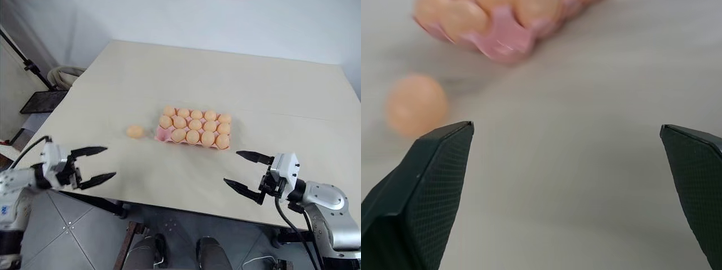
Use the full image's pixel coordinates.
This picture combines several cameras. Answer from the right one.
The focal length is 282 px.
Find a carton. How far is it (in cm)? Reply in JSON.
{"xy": [497, 45], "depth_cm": 23.9}
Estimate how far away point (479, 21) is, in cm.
23.8
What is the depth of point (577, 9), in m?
0.28
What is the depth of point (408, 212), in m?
0.06
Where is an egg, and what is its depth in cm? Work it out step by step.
Pixel: (416, 104)
Edges: (387, 119), (444, 91)
Apparent size = √((444 - 387)² + (119 - 91)²) = 64 px
Real size ≈ 4.1 cm
Depth = focal length · real size / apparent size = 282 · 4.1 / 64 = 18.1 cm
